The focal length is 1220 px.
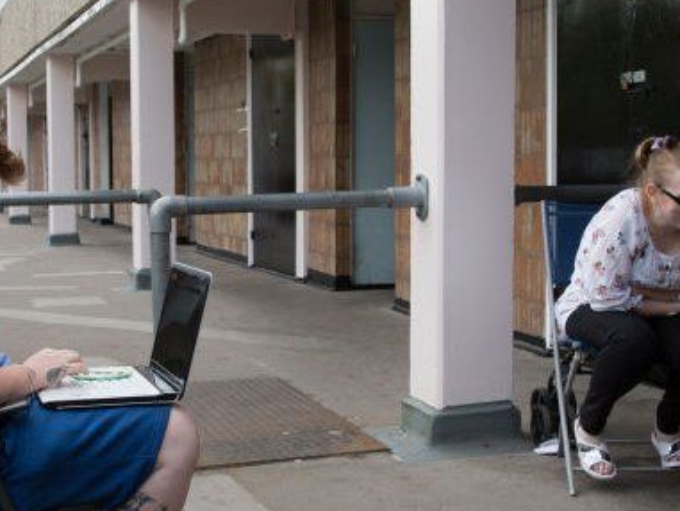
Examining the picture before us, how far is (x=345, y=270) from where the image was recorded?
1127 cm

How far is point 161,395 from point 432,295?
8.33ft

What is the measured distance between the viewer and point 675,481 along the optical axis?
4.75 m

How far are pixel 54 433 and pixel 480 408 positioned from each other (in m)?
2.87

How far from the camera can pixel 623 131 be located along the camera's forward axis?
690cm

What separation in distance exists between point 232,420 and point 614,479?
74.5 inches

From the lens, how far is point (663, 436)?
4.78 m

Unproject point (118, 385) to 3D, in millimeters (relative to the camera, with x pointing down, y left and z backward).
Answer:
(305, 522, -2842)

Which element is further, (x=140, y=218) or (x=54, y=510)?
(x=140, y=218)

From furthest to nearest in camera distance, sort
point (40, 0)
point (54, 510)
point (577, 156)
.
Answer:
point (40, 0), point (577, 156), point (54, 510)

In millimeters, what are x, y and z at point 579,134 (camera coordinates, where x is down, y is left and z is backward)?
(-713, -1413, -7301)

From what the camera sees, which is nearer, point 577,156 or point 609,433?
point 609,433

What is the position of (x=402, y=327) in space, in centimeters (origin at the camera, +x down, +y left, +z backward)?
(53, -45, -889)

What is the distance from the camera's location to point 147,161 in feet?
38.8

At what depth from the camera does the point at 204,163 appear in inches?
621

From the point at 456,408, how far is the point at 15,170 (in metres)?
2.80

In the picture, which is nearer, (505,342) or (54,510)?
(54,510)

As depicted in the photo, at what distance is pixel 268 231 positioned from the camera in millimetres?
13184

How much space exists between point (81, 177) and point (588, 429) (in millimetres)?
21311

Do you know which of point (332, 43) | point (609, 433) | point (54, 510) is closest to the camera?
point (54, 510)

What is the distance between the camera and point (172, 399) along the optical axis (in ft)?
9.17

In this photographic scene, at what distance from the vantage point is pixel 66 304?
1055cm

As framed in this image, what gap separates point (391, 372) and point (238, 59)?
770 cm
